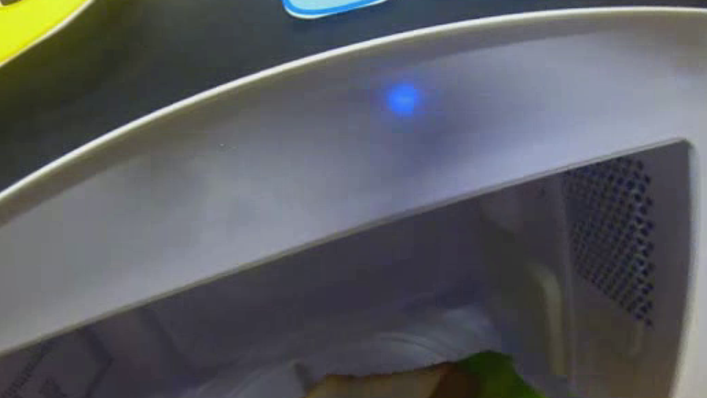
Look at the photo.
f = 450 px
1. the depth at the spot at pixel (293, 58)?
40.0 centimeters
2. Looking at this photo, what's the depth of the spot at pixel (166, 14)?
37.6 centimeters
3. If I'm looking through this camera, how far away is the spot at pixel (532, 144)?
7.1 centimeters
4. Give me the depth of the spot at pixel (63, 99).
37.2 centimeters
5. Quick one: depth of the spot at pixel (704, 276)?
8.5 centimeters
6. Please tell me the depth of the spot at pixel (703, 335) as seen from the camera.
9.0 centimeters
